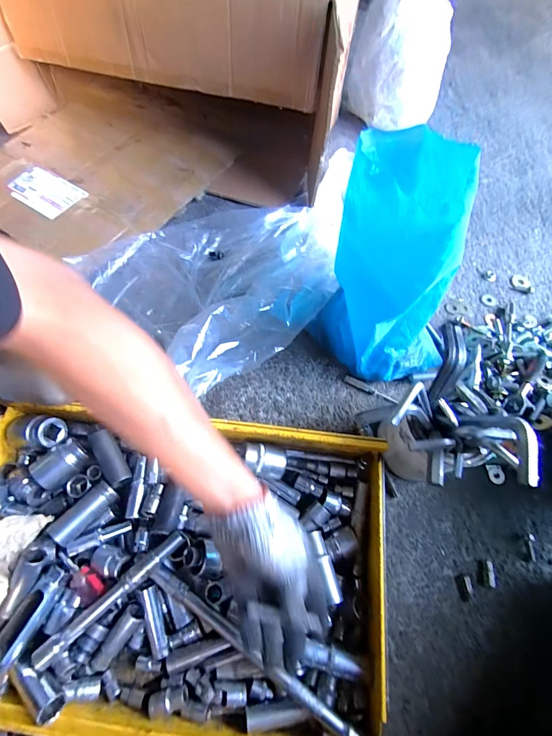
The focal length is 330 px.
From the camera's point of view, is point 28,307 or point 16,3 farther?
point 16,3

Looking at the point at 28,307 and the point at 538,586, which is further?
the point at 538,586

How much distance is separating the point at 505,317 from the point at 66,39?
3.531 ft

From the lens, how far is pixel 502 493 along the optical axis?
477 mm

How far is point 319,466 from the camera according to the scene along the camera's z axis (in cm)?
47.8

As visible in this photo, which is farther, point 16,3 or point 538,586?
point 16,3

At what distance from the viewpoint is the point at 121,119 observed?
85.8 cm

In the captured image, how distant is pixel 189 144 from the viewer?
803mm

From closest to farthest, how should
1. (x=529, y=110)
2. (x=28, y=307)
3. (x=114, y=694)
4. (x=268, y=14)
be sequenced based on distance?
(x=28, y=307) < (x=114, y=694) < (x=268, y=14) < (x=529, y=110)

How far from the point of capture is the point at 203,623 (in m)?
0.376

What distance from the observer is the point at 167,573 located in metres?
0.397

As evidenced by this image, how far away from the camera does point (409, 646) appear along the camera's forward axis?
0.404 metres

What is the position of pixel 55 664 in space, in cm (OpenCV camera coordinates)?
(-24.2, 32.5, 36.1)

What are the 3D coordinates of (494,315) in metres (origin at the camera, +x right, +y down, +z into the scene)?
(0.405, -0.098, 0.612)

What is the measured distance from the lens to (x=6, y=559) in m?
0.386

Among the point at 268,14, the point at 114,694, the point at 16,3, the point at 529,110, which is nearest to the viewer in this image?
the point at 114,694

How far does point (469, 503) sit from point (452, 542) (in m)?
0.061

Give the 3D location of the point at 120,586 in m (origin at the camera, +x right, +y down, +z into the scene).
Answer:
(-0.178, 0.251, 0.378)

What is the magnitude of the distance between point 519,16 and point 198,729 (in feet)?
6.460

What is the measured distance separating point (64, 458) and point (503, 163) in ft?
3.663

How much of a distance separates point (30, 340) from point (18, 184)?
0.776m

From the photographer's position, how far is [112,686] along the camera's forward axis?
0.371 m

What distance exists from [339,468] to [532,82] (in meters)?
1.291
